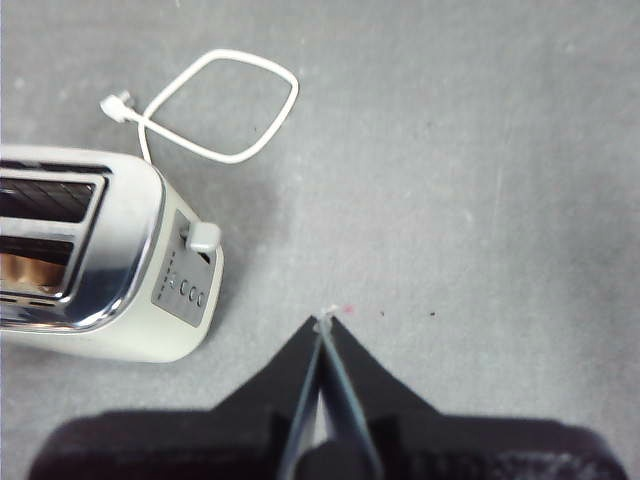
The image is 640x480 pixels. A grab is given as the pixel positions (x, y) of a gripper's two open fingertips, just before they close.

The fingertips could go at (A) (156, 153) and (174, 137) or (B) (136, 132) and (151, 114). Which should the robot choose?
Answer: B

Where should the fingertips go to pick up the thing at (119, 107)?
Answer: [[146, 137], [163, 121]]

